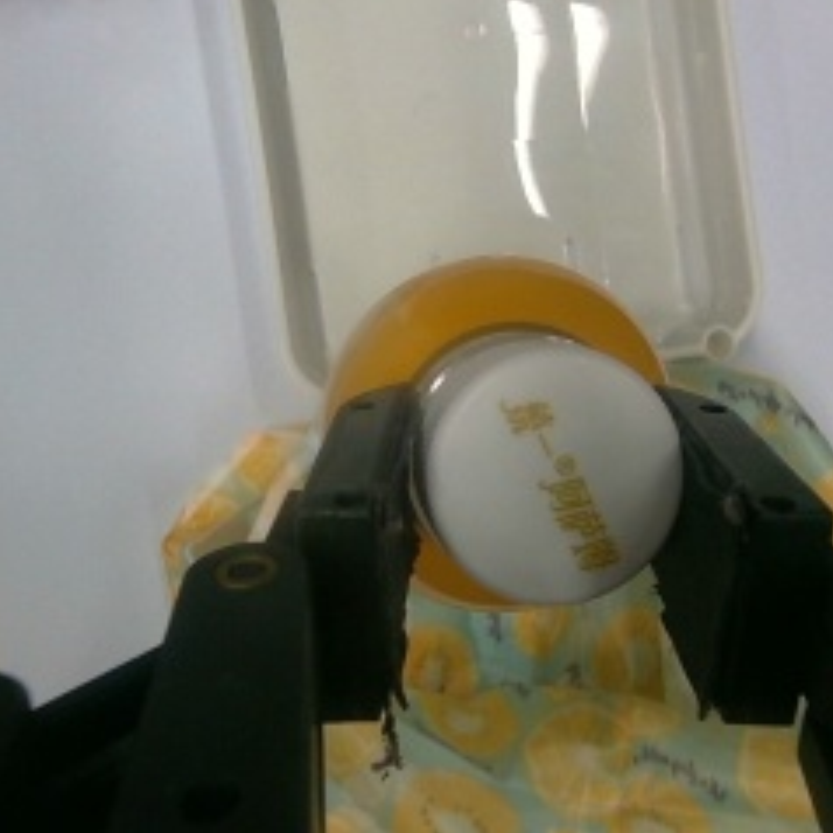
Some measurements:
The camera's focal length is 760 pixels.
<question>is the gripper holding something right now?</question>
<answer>Yes, it has a bottle between its jaws.</answer>
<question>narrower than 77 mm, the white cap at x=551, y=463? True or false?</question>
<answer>true</answer>
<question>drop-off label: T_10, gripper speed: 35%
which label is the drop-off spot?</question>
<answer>The drop-off label is T_10.</answer>
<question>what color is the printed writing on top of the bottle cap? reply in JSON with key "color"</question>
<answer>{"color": "gold"}</answer>
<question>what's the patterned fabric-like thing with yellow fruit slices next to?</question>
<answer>a pale rectangular plastic container</answer>
